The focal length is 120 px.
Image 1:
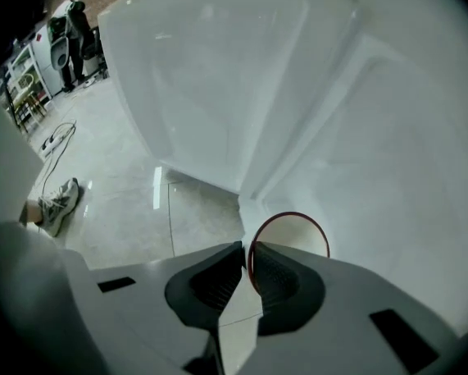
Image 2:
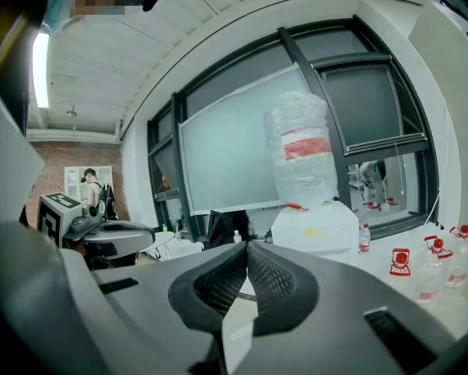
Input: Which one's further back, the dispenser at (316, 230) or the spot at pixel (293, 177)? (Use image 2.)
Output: The spot at pixel (293, 177).
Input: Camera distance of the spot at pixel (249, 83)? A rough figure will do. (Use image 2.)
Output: Approximately 118 centimeters.
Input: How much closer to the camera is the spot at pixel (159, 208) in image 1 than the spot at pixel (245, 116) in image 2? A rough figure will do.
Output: 91 centimeters.
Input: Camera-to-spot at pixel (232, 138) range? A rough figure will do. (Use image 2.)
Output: Approximately 131 centimeters.
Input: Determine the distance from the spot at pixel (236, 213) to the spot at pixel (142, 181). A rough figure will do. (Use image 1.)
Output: Approximately 29 centimeters.
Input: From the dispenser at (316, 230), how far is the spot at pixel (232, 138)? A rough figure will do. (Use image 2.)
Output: Approximately 122 centimeters.
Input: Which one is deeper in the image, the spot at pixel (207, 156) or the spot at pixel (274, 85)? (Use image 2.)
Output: The spot at pixel (207, 156).
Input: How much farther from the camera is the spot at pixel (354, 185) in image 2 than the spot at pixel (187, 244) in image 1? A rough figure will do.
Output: 52 centimeters.
